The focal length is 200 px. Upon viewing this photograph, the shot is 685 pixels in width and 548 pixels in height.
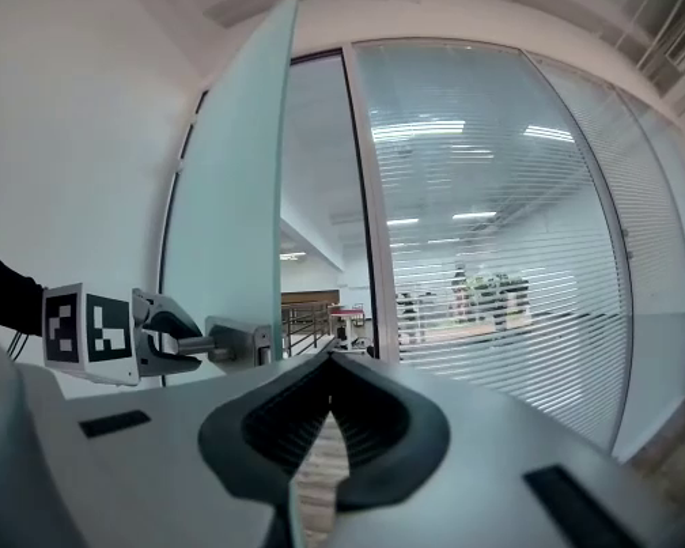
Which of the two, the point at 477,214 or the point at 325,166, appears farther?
the point at 325,166

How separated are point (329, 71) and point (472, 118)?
0.808 metres

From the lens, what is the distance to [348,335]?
409.9cm

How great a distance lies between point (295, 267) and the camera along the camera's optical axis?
5.532 m

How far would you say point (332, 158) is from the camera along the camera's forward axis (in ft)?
9.331

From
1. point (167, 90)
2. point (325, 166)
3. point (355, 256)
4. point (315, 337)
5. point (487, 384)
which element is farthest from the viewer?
point (355, 256)

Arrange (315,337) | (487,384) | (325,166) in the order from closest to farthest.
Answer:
(487,384)
(325,166)
(315,337)

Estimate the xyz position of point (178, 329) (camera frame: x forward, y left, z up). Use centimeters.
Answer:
(23.7, 22.6, -8.3)

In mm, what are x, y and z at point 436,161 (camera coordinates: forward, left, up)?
(589, -320, 367)

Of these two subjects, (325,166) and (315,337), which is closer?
(325,166)

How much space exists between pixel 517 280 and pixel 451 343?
0.274 m

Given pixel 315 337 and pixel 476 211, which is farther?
pixel 315 337

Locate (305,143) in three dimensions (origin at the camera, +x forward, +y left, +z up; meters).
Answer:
(2.392, 0.493, 1.746)

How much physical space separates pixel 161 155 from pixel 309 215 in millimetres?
3100

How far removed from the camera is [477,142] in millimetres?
571

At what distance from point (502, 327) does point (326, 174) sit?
3.439 m

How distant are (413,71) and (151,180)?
131.6 centimetres

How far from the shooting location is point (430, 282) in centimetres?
56.2

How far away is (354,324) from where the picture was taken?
14.124 ft

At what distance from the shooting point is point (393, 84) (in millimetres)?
645

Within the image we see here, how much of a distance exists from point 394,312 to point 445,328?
0.499 ft

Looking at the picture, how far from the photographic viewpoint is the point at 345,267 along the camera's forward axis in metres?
5.366

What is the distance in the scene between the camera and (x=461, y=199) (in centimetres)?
56.7
